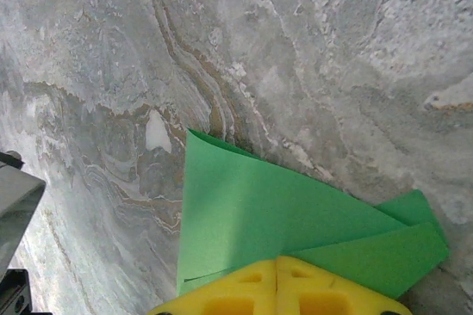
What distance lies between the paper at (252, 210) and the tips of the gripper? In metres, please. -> Around 0.019 m to the paper at (252, 210).
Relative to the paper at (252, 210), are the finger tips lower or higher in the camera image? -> In the camera image, the finger tips appear lower than the paper at (252, 210).
